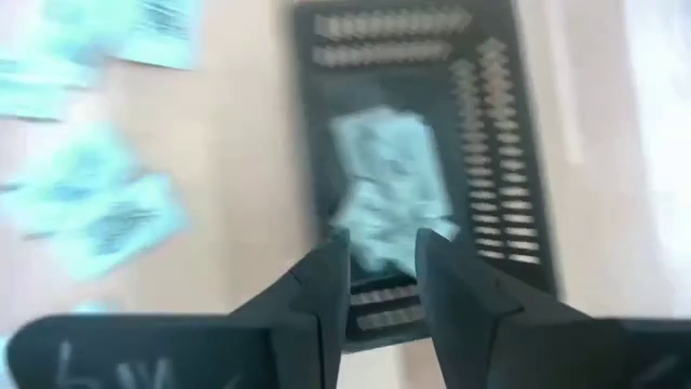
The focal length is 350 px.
Vertical offset of the black slotted tray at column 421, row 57 w.r.t. gripper axis, gripper frame.
up by 0.060 metres

Horizontal alignment with the black slotted tray requires moving which way, left or right?
right

In gripper-forward terms, how far away is the black slotted tray from the tips?
roughly 0.126 metres

